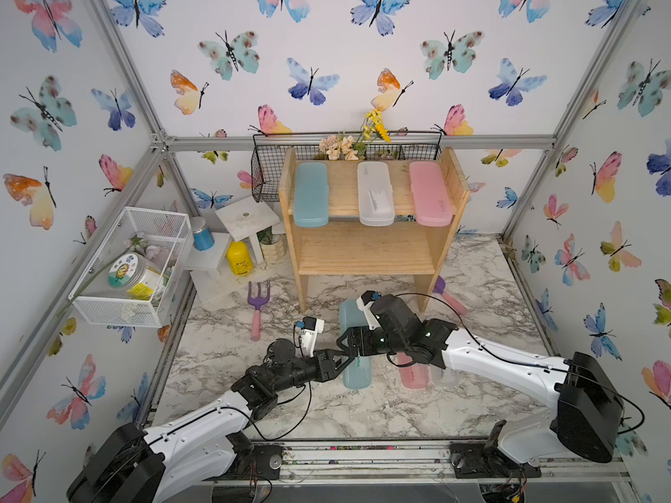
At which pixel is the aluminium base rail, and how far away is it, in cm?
(416, 461), 76.3 cm
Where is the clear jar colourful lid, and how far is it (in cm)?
(128, 270), 64.2 cm
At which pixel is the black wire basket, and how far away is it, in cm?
(266, 160), 97.8 cm
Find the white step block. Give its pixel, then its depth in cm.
(212, 282), 108.0 cm
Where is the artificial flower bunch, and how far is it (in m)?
(341, 146), 0.825 m
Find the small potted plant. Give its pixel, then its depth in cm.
(272, 245), 108.8 cm
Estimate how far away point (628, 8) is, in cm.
70.7
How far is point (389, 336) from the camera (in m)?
0.67
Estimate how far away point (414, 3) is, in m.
0.73
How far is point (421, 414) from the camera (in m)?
0.83
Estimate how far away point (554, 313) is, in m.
1.02
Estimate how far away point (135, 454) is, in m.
0.46
